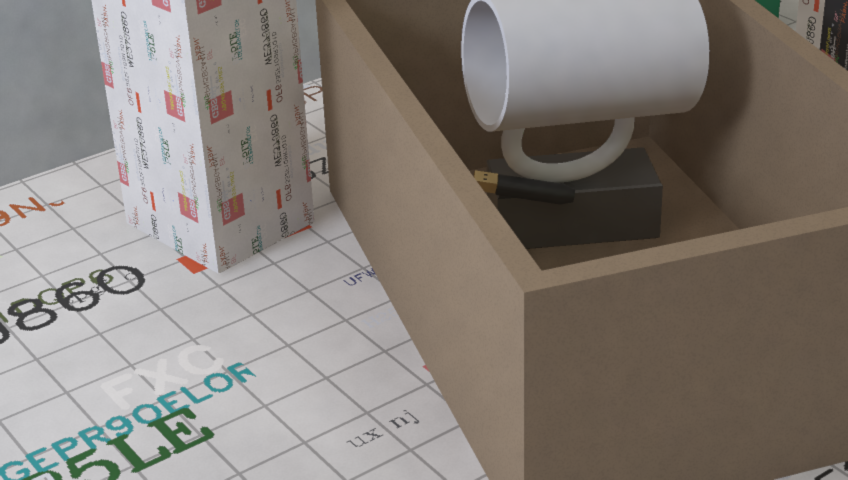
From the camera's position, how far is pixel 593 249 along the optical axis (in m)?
0.790

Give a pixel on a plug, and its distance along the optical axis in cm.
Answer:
(525, 188), 76.5 cm

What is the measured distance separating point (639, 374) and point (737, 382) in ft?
0.148

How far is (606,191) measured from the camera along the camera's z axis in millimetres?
778

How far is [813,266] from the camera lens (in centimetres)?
58.6

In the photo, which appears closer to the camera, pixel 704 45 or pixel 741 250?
pixel 741 250

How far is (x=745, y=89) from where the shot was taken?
765mm

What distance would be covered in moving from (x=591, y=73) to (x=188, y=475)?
0.851ft

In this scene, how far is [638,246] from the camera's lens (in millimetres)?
791

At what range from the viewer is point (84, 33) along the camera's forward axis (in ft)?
3.839

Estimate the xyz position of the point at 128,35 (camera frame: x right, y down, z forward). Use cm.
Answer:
(-14.5, -10.0, 75.3)

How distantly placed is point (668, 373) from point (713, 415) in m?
0.034

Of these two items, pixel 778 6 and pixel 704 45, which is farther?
pixel 778 6

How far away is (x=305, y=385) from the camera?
27.75 inches

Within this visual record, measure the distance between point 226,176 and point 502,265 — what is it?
9.44 inches

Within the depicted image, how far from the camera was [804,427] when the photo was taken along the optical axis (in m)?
0.629

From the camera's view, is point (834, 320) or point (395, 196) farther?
point (395, 196)

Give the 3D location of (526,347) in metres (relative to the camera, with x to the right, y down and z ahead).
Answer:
(0.037, 0.039, 0.562)
